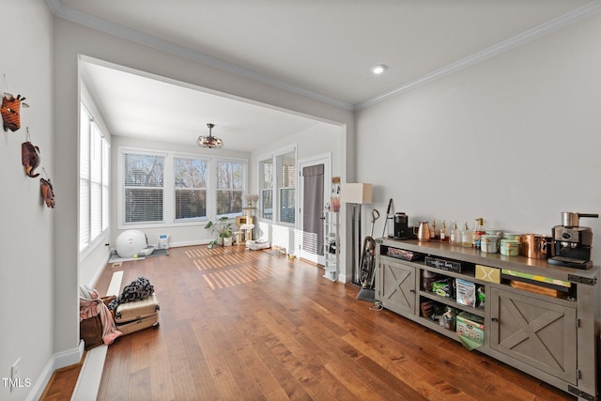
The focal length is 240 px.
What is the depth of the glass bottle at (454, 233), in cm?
269.4
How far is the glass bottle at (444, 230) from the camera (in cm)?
278.9
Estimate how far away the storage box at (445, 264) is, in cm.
238.9
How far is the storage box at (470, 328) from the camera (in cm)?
217.8
